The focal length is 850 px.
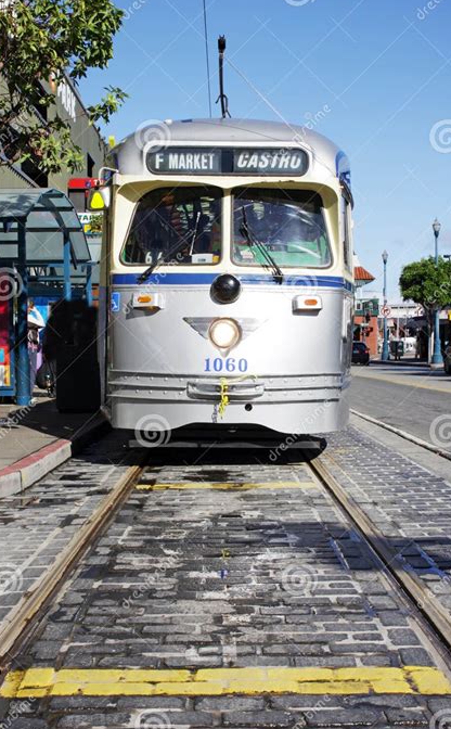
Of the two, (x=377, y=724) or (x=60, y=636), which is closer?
(x=377, y=724)

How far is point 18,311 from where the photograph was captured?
1513cm

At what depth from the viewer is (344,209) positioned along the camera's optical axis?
9008mm

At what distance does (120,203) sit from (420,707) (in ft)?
21.1

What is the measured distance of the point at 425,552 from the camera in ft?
18.0

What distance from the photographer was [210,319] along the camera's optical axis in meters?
8.26

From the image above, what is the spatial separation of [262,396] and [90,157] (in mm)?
36015

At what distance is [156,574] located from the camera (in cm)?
501

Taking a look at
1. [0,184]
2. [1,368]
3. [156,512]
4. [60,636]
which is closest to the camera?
[60,636]

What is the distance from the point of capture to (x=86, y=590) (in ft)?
15.4

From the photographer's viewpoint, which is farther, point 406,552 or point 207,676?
point 406,552

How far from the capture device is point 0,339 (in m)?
15.2

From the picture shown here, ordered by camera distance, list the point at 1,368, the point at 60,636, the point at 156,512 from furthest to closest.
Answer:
the point at 1,368, the point at 156,512, the point at 60,636

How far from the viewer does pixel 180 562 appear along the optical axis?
5.27 metres

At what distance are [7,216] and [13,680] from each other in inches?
477

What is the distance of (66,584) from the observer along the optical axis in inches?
190

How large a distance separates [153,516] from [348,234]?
13.9 ft

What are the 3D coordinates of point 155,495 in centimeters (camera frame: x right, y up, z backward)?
(-62, -116, -759)

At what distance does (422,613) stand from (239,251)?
4900 millimetres

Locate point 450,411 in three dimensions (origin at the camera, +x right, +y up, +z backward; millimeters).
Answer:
(4444, -931, -16833)

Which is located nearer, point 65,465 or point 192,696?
point 192,696

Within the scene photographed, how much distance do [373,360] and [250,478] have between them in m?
65.8

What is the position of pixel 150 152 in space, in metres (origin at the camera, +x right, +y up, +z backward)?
(-0.75, 2.11, -8.51)
